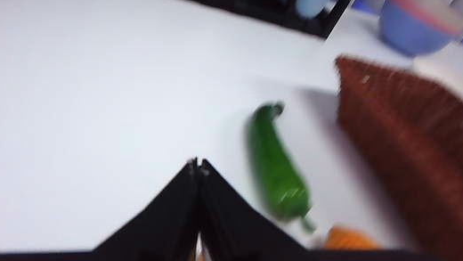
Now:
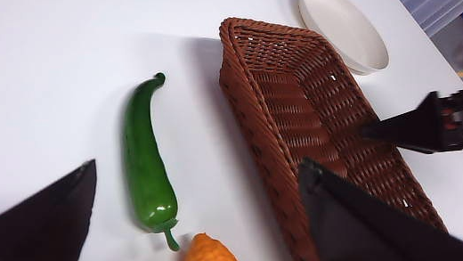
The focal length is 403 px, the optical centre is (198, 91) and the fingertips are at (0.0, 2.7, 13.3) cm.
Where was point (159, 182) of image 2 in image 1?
[288, 167]
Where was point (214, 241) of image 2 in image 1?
[353, 229]
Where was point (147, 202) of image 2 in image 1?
[277, 184]
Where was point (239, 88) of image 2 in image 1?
[362, 109]
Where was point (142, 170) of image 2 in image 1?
[270, 156]
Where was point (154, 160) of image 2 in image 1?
[282, 152]
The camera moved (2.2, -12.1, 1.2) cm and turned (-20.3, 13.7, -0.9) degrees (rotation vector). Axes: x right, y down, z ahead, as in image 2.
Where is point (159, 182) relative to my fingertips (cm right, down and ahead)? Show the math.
In image 1: (288, 167)
Lens distortion: small
Without the rotation = (288, 167) rotated by (20.3, -13.7, 0.9) degrees = (189, 23)
Shift in y = 23 − 182 = -159 px
Pixels from centre = 23 − 91 = -68 px
Depth = (focal length × move down − pixels from centre × move ahead) ÷ shift = (403 × (-12.1) − (-68) × 1.2) ÷ (-159) = (-4876.3 − (-81.6)) ÷ (-159) = -4794.7 ÷ (-159) = 30.2 cm
Right of the camera = (x − centre x) × depth ÷ focal length = (159 − 198) × 30.2 ÷ 403 = -2.9 cm
Down from the camera = (y − centre y) × depth ÷ focal length = (182 − 91) × 30.2 ÷ 403 = 6.8 cm
From the fingertips = (right, down, depth) − fingertips = (-2.9, 6.8, 30.2) − (0.0, 2.7, 13.3) = (-2.9, 4.1, 16.9) cm
Is that point where the fingertips would close? no
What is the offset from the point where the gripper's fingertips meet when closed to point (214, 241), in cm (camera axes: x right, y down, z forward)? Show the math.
In image 1: (353, 229)
Lens distortion: small
Without the rotation = (353, 229) rotated by (20.3, -13.7, 0.9) degrees = (243, 79)
Shift in y = 79 − 241 = -162 px
Pixels from centre = 79 − 91 = -12 px
Depth = (focal length × move down − pixels from centre × move ahead) ÷ shift = (403 × (-12.1) − (-12) × 1.2) ÷ (-162) = (-4876.3 − (-14.4)) ÷ (-162) = -4861.9 ÷ (-162) = 30.0 cm
Right of the camera = (x − centre x) × depth ÷ focal length = (214 − 198) × 30.0 ÷ 403 = 1.2 cm
Down from the camera = (y − centre y) × depth ÷ focal length = (241 − 91) × 30.0 ÷ 403 = 11.2 cm
From the fingertips = (right, down, depth) − fingertips = (1.2, 11.2, 30.0) − (0.0, 2.7, 13.3) = (1.2, 8.5, 16.7) cm
Is that point where the fingertips would close? no
